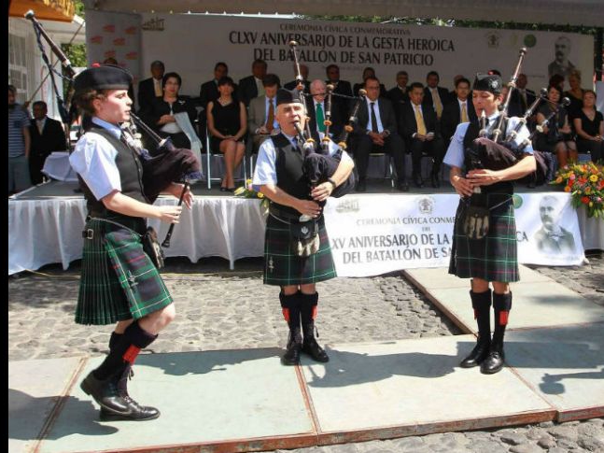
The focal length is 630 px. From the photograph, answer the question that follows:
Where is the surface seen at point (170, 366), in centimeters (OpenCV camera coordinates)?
(-72, 77, 348)

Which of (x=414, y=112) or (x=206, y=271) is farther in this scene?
(x=414, y=112)

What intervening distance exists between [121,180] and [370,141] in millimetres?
5088

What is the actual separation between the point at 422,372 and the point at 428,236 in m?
2.67

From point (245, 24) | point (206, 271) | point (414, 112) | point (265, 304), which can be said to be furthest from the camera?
point (245, 24)

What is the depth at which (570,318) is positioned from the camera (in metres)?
4.26

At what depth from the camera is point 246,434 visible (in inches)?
107

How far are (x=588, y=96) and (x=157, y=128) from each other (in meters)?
5.76

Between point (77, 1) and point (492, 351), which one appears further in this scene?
point (77, 1)

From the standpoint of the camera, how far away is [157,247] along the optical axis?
287 cm

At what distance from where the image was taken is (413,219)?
5901 millimetres

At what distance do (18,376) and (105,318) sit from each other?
1029 millimetres

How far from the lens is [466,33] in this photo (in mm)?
10466

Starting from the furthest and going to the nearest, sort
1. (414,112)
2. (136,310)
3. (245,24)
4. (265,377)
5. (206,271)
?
(245,24) > (414,112) > (206,271) > (265,377) > (136,310)

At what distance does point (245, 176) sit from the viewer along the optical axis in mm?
7489

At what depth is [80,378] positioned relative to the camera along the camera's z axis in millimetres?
3331

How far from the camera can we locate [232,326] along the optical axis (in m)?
4.35

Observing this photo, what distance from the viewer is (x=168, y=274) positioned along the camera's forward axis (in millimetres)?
5789

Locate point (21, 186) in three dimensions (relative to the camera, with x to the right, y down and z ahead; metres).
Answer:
(-3.66, -0.52, 8.29)

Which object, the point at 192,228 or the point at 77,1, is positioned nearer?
the point at 192,228

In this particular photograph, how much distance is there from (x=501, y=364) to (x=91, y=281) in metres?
2.15

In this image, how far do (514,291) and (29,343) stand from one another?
353 cm

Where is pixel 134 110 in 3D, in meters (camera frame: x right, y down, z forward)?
(-2.21, -1.53, 8.38)
